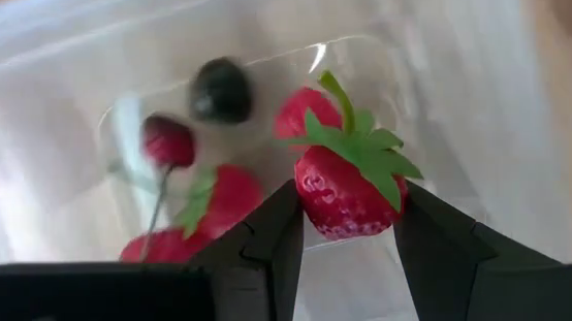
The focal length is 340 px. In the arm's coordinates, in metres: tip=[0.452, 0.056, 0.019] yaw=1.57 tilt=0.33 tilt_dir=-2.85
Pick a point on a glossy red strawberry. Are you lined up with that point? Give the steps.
Glossy red strawberry: at (347, 189)
Spot straight below the gripper: (354, 197)
Gap right in the picture ≈ -0.001 m
Gap up in the picture ≈ 0.007 m
Picture right, in the arm's axes = (cos(yaw), sin(yaw)) = (cos(1.57), sin(1.57)) = (0.001, 1.000)
Picture up, in the arm's axes = (-sin(yaw), cos(yaw)) = (-1.000, 0.001)
Move = gap right · picture right + gap up · picture up = -0.001 · (0.001, 1.000) + 0.007 · (-1.000, 0.001) = (-0.007, -0.001) m
Target = tip + move = (0.452, 0.056) + (-0.007, -0.001) = (0.445, 0.055) m
Length of the move = √((-0.007)² + (-0.001)²) = 0.007 m
Lined up (within 0.02 m)? 0.007 < 0.02, so yes
